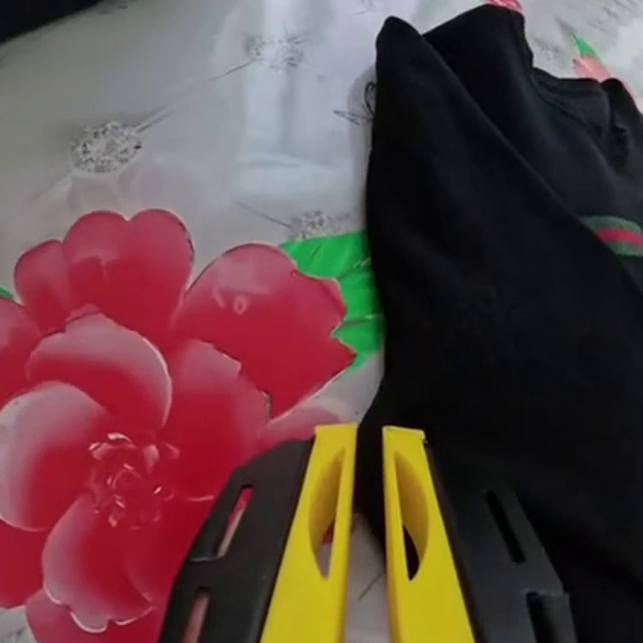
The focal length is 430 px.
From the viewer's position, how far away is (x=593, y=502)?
187 mm

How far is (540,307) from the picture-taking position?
212 millimetres

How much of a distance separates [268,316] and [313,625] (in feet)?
0.46

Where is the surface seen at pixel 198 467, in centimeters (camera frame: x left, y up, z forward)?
(5.0, -5.6, 16.1)

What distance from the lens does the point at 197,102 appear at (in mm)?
218

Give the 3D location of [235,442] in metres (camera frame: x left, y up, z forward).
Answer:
(0.036, -0.048, 0.168)

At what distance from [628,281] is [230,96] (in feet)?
0.87

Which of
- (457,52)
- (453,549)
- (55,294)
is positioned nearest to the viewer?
(453,549)

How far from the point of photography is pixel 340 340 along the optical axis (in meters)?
0.19

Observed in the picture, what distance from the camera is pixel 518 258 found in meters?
0.22

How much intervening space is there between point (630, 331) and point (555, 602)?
0.24 meters

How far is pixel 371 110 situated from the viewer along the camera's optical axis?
0.814 feet

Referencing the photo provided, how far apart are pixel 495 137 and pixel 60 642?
1.096 ft

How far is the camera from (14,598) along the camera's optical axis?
4.88 inches

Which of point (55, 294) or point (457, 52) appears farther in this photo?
point (457, 52)

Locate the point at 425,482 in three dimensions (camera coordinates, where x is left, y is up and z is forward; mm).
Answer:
(-24, -36, 91)

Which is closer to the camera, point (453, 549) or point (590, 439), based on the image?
point (453, 549)

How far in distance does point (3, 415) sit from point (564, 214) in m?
0.31

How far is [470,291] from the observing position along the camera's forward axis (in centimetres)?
19.9

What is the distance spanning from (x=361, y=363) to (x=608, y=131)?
12.95 inches

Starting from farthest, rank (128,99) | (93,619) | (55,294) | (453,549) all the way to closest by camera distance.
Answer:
(128,99) → (55,294) → (93,619) → (453,549)

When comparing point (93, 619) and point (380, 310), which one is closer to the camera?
point (93, 619)

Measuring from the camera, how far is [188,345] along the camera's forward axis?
0.18 metres
